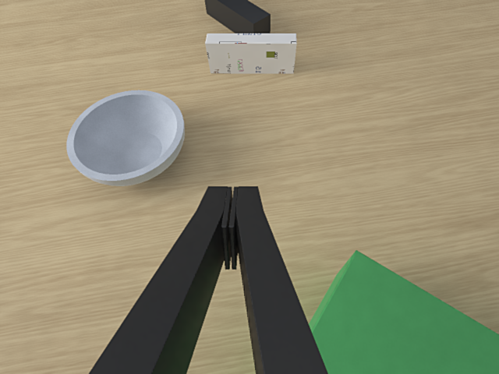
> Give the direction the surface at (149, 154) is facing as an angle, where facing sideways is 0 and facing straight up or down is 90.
90 deg.
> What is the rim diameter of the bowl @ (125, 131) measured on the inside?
76 millimetres.
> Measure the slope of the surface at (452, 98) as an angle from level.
0 deg.
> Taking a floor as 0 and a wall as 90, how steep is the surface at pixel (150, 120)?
39 deg.
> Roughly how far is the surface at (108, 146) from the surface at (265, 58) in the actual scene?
156 millimetres.
